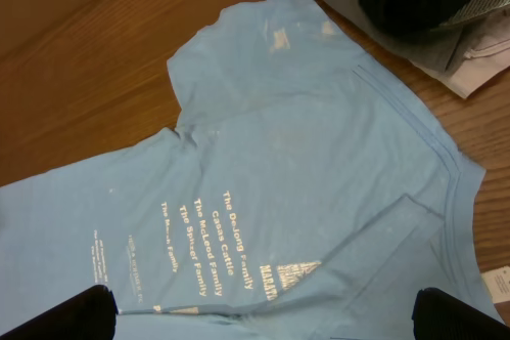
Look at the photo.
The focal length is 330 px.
Suppose two grippers wait at opposite side edges of the image. Which one, left or right, has the longer reach to the white tag at (502, 283)?
left

If you cut the photo in half but wanted to keep the white tag at (502, 283), which half would you keep, right or left?
right

